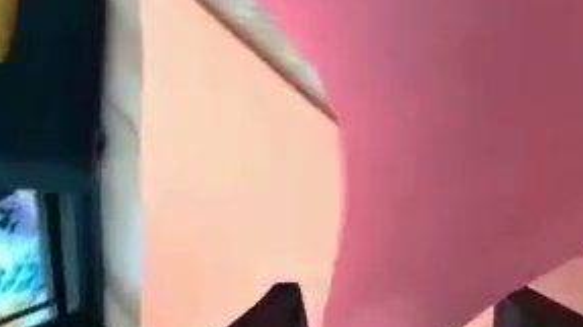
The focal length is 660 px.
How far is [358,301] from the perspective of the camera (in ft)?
0.785

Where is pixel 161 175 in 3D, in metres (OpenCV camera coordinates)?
(-0.069, 0.007, 0.362)

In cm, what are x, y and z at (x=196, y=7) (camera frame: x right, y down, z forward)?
(-3.9, -6.4, 28.2)

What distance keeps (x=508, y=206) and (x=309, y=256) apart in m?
0.105

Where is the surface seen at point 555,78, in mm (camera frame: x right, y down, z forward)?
(62, -20, 151)

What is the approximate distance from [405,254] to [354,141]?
0.041 meters

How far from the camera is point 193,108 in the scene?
1.014ft

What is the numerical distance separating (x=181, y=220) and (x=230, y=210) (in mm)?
59

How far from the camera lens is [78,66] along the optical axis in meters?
0.118

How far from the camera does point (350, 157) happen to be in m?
0.223

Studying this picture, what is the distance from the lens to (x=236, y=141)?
28.3 cm

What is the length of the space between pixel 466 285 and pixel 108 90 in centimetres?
26.4

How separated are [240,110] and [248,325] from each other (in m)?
0.194

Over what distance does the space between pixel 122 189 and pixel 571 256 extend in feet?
1.021

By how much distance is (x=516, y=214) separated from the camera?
17.0 cm

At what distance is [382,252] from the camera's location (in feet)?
0.723

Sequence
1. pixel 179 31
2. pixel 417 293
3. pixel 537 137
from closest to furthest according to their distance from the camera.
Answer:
1. pixel 537 137
2. pixel 417 293
3. pixel 179 31

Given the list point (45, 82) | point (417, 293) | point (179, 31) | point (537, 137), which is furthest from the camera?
point (179, 31)

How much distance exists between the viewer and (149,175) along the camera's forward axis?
376mm

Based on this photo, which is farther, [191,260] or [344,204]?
[191,260]

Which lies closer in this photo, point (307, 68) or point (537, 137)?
point (537, 137)

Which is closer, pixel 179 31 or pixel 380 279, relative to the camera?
pixel 380 279

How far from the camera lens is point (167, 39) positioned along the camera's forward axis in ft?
1.023
